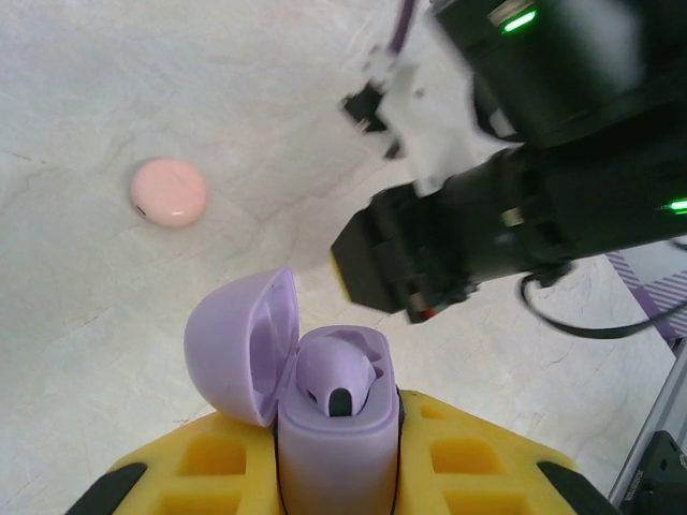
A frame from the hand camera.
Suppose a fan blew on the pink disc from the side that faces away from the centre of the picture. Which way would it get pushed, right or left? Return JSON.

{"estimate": "right"}

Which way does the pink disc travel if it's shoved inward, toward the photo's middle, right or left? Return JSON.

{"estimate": "right"}

